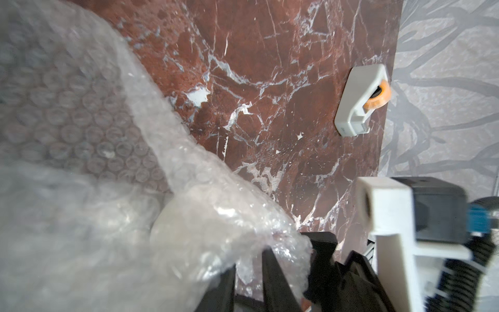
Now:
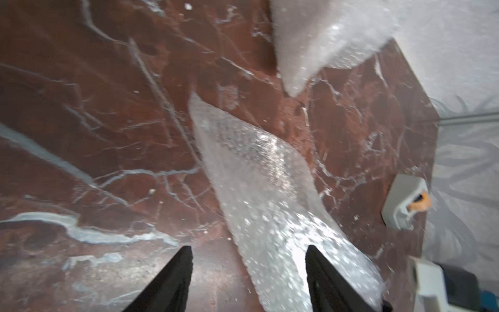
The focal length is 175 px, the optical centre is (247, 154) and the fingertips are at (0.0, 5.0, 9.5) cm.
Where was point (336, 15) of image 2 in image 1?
out of view
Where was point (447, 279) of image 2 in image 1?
[416, 205]
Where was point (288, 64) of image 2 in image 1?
out of view
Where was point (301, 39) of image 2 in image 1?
out of view
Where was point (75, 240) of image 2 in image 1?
out of view
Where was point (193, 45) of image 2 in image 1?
out of view
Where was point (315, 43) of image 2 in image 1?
out of view
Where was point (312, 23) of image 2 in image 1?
out of view
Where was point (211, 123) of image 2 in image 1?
out of view
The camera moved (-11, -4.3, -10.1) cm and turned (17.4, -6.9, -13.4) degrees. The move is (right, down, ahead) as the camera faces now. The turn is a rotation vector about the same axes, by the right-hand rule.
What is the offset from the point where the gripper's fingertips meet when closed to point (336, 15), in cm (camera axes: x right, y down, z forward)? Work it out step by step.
Same point in image 1: out of view, so can't triangulate
Depth by eye ~ 14.7 cm
Right of the camera ~ 7.5 cm
Down from the camera ~ -11.0 cm
Offset = (right, down, depth) - fingertips = (7.5, -11.0, 14.7) - (0.0, 5.0, 9.5) = (7.5, -16.0, 5.2) cm
Is that point where the fingertips would close? no
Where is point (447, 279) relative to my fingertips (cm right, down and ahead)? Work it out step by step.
Same point in image 1: (416, 205)
Lens distortion: small, but non-square pixels can throw off triangulation
Depth by eye ~ 17.2 cm
Right of the camera ~ 19.7 cm
Down from the camera ~ 11.5 cm
Offset = (right, down, depth) - fingertips = (19.7, 11.5, 17.2) - (0.0, 5.0, 9.5) = (19.7, 6.5, 7.7) cm
Is that point where the fingertips would close? no
